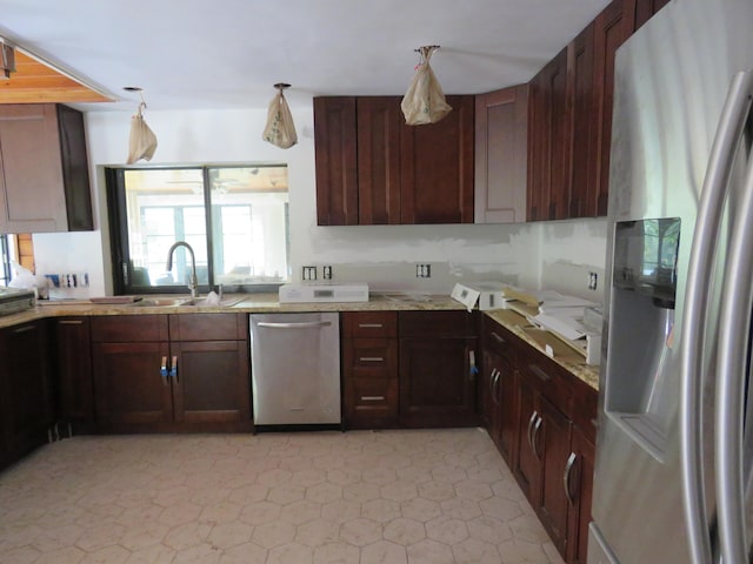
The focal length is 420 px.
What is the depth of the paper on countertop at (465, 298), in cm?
273.7
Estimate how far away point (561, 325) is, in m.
1.745
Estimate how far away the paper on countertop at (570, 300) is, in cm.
221.3
